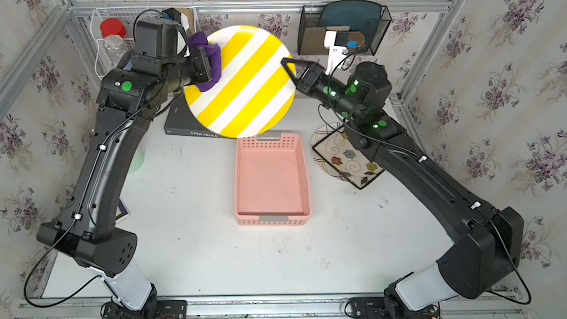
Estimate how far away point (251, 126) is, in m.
0.683
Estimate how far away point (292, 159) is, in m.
1.037
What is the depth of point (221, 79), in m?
0.695
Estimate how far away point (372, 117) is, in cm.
60.6
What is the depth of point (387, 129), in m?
0.565
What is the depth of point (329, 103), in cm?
62.2
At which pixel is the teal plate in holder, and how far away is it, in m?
(358, 16), 0.939 m
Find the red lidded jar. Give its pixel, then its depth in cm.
(108, 26), 92.8 cm
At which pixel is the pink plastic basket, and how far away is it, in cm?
(267, 162), 103.8 cm
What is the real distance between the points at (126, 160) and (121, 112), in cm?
7.1
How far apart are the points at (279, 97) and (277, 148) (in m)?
0.397
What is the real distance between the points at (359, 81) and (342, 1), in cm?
47.4
